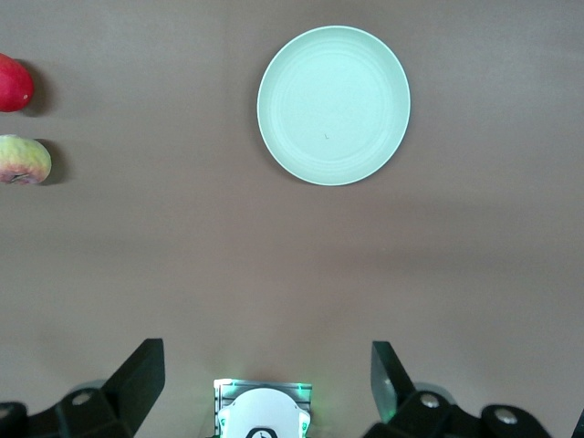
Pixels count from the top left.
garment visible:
No
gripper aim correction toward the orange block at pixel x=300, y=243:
Not in view
